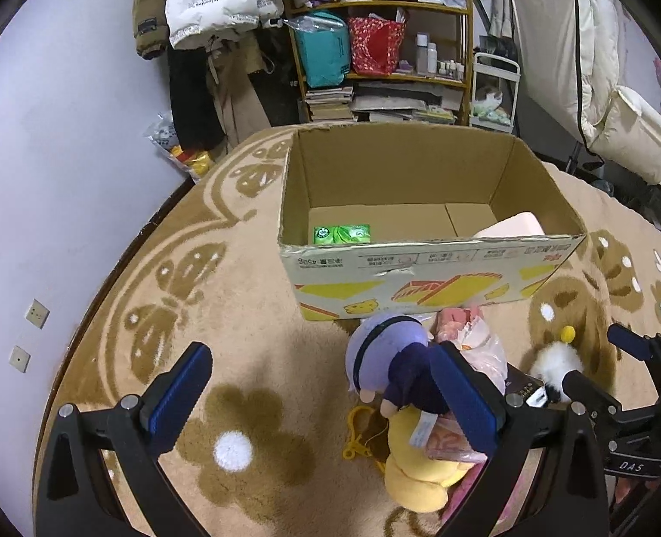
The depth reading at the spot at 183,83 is six hundred ninety-one millimetres.
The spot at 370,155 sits two hundred forty-nine millimetres from the camera.
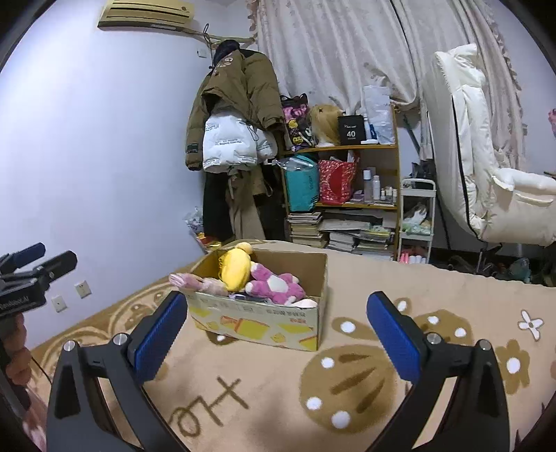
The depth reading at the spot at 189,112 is one thousand two hundred sixty-four millimetres.
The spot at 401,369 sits sixty-one millimetres from the camera.
